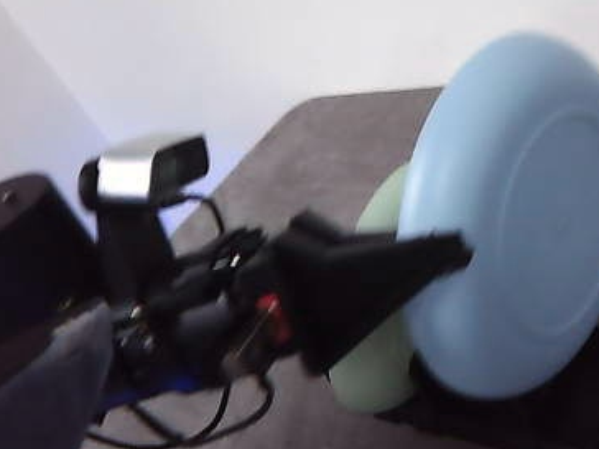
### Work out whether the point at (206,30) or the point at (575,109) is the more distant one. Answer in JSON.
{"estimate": "point at (206,30)"}

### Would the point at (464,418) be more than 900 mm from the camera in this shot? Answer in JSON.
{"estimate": false}

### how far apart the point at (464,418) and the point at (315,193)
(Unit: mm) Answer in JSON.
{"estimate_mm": 454}

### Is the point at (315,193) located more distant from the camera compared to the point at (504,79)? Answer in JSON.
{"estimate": true}

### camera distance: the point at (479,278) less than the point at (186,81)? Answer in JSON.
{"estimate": true}

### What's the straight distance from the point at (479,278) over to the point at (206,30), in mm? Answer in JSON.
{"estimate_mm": 968}

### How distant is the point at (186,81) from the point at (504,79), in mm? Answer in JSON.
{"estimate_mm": 1081}

